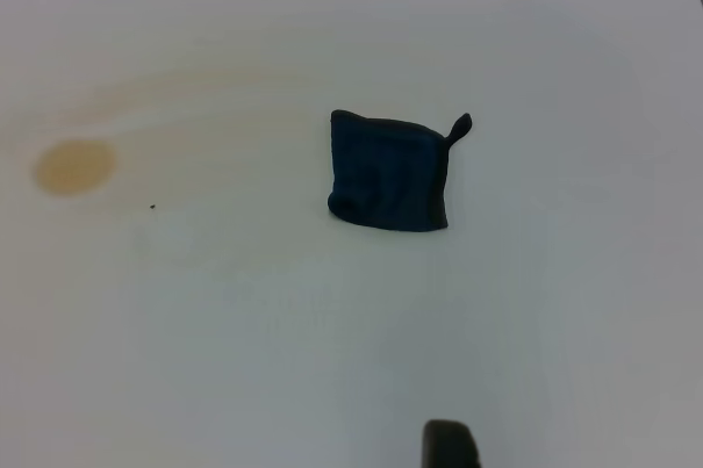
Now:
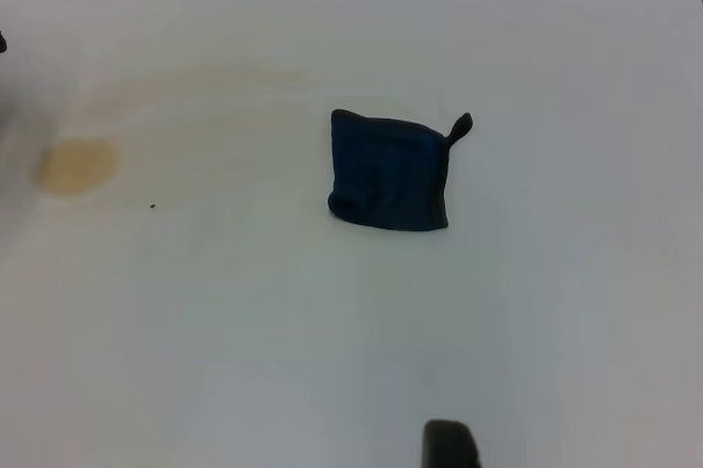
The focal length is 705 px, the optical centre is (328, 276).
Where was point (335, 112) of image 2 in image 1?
[335, 112]
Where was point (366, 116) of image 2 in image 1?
[366, 117]
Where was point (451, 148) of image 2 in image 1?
[450, 148]
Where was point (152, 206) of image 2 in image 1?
[152, 206]
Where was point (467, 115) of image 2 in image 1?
[467, 116]
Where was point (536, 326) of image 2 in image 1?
[535, 327]
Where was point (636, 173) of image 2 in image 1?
[635, 174]
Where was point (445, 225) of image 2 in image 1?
[445, 226]
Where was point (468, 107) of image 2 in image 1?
[468, 109]
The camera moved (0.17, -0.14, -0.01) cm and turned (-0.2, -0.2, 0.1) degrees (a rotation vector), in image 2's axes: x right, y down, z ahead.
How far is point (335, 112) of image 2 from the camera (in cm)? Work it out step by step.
In image 1: (335, 112)
Lens distortion: small
Without the rotation = (335, 112) rotated by (0.2, 0.2, -0.1) degrees = (337, 109)
Disparity in y = 109 - 112 = -3 px, too small to triangulate
Depth by eye ≈ 64.6 cm
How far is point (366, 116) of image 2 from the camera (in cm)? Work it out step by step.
In image 1: (366, 117)
Lens distortion: small
Without the rotation = (366, 117) rotated by (0.2, 0.2, -0.1) degrees = (368, 114)
Disparity in x = 368 - 366 = 2 px, too small to triangulate
Depth by eye ≈ 64.6 cm
